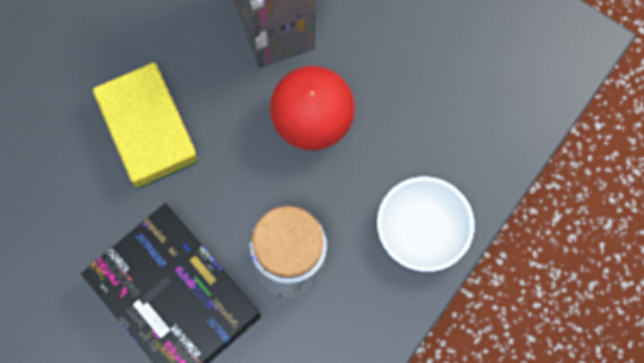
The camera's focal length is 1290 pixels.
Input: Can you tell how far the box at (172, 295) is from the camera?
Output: 4.0 ft.
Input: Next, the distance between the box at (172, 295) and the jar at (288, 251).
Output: 0.5 ft.
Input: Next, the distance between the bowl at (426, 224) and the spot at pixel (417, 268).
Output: 0.2 ft.
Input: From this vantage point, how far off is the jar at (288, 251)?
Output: 3.7 ft.
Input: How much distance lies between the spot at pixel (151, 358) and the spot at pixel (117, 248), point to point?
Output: 0.4 ft.
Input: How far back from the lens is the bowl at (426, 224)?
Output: 4.1 ft.
